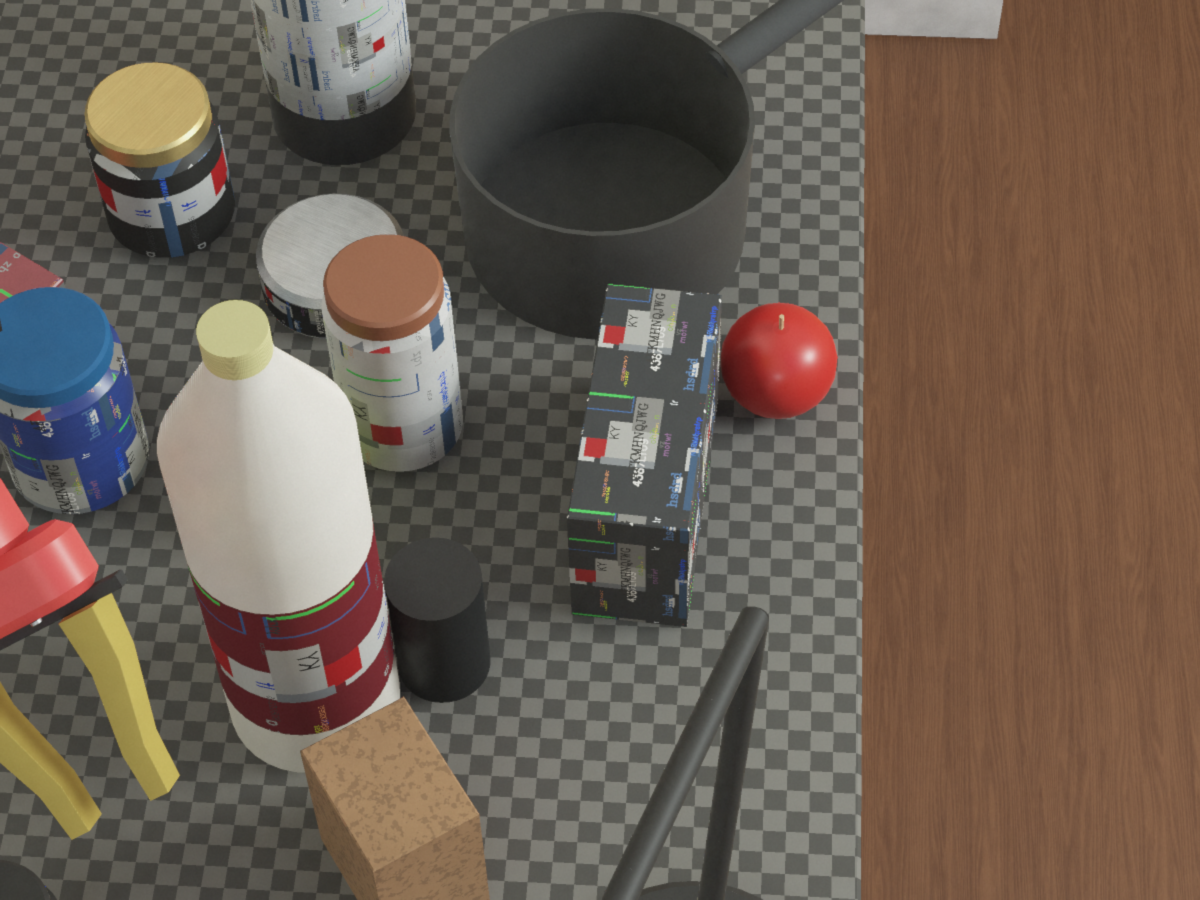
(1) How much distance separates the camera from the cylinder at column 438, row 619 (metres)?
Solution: 1.23 m
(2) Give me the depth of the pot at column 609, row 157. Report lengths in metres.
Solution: 1.50 m
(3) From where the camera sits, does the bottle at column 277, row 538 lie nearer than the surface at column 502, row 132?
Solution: yes
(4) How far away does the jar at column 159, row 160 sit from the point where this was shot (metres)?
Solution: 1.39 m
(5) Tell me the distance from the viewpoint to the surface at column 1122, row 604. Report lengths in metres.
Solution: 2.27 m
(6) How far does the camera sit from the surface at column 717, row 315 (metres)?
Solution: 1.32 m
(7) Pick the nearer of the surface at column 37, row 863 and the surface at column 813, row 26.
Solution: the surface at column 37, row 863
